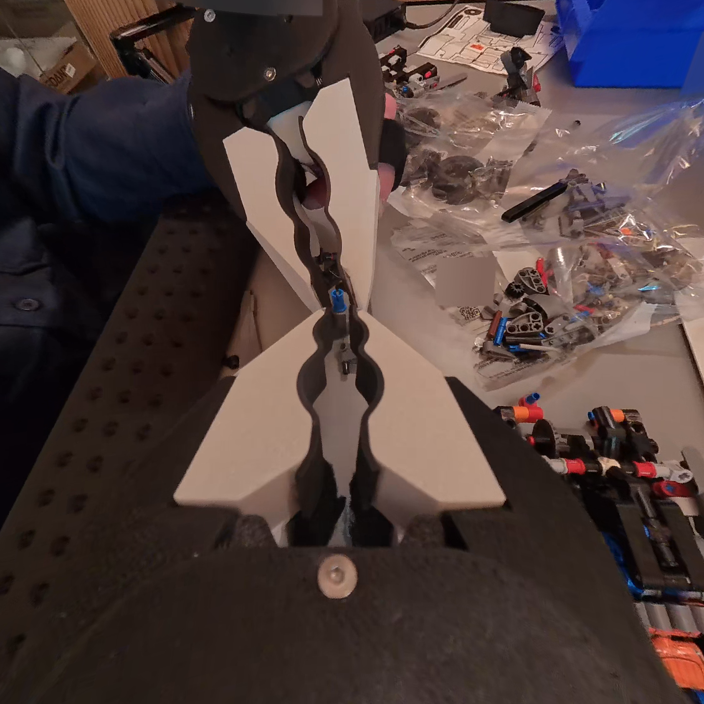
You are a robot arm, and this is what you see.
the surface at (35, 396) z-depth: 10 in
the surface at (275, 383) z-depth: 4 in
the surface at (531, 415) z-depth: 8 in
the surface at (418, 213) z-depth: 12 in
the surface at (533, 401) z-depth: 8 in
